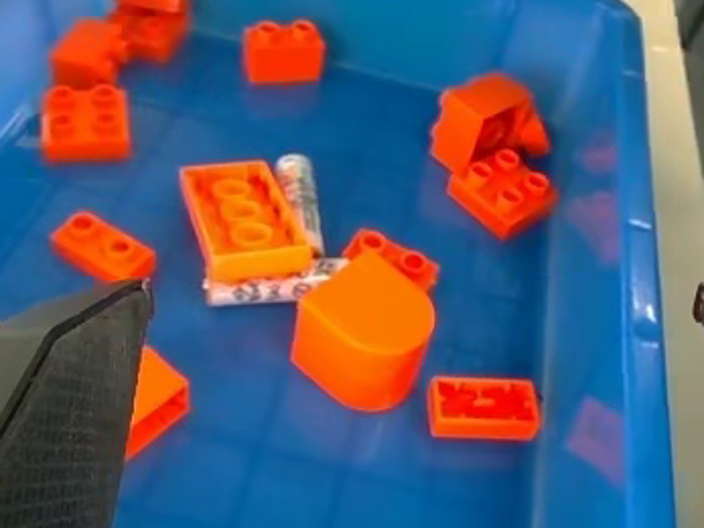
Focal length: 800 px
Prompt: Range to pixel column 278, row 522? Answer in centimetres. No need to be exact. Format: JSON
Response: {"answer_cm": 21}

Prompt: Range to pixel column 138, row 500? Answer in centimetres. No need to be exact. Format: JSON
Response: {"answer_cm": 21}

Prompt: Range to pixel column 402, row 415? Answer in centimetres. No need to be exact. Format: JSON
Response: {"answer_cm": 23}

Prompt: Range to pixel column 613, row 336? Answer in centimetres. No need to be exact. Format: JSON
Response: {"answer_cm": 19}

Prompt: Range to pixel column 485, row 382? Answer in centimetres. No need to be exact. Format: JSON
Response: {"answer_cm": 23}

